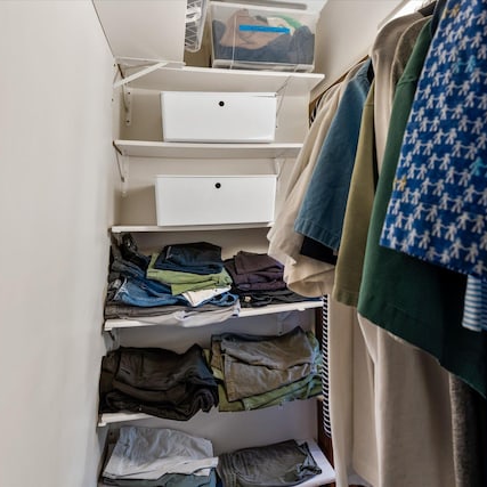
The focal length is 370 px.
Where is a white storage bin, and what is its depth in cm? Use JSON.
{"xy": [214, 200], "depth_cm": 113.2}
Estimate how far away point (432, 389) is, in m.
0.522
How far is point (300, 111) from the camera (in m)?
1.393
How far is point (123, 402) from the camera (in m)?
1.053
